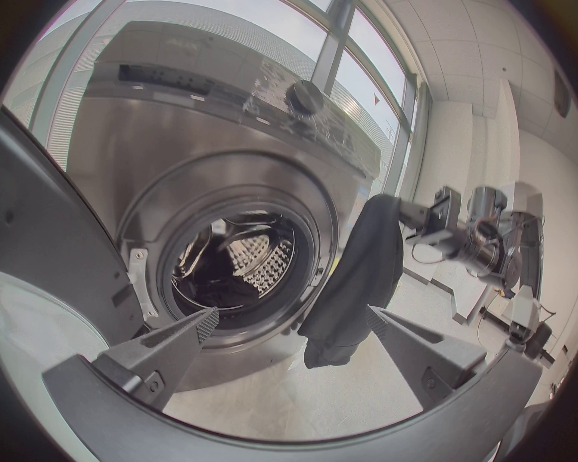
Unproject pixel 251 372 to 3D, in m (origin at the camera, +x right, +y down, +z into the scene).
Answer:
(-0.134, 0.517, 0.442)

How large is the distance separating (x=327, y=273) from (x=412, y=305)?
4.708ft

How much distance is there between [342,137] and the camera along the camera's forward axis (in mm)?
261

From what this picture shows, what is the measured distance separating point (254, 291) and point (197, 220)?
0.290 m

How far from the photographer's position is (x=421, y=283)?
5.722ft

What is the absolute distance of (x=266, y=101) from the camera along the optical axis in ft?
0.543

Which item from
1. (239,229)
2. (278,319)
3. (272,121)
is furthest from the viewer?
(239,229)

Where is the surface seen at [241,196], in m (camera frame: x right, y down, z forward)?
(-0.068, -0.051, 0.217)

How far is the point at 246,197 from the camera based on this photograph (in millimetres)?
221

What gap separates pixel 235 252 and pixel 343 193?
0.440 meters

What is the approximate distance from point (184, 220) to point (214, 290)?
0.907 feet

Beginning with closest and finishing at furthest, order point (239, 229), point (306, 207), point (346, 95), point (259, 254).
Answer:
point (306, 207)
point (239, 229)
point (259, 254)
point (346, 95)

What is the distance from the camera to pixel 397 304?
1137mm

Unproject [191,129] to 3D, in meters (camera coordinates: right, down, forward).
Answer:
(-0.110, -0.116, 0.142)

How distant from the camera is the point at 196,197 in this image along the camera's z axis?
18.4cm

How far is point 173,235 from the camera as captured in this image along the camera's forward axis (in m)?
0.180

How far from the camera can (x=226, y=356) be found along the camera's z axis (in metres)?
0.331

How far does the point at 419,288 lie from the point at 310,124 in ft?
7.532

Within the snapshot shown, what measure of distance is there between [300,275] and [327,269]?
8.3 centimetres

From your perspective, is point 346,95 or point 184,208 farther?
point 346,95

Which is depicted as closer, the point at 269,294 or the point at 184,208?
the point at 184,208

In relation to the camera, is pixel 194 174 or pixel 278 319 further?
pixel 278 319

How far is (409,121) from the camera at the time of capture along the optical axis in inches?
59.18
